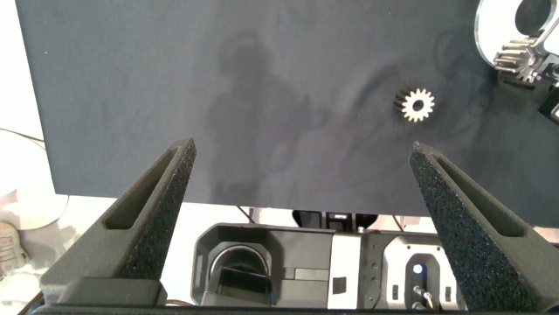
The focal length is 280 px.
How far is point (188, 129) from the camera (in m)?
0.368
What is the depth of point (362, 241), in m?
0.501
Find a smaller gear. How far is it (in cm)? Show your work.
Pixel: (414, 103)
Edge pixels: (413, 90), (415, 122)
Size in pixels = √((415 − 413)² + (122 − 90)²) = 32 px
True size ≈ 4.0 cm
Depth = focal length × true size / size in pixels = 280 × 4.0 / 32 = 35.0 cm
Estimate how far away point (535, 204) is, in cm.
45.4
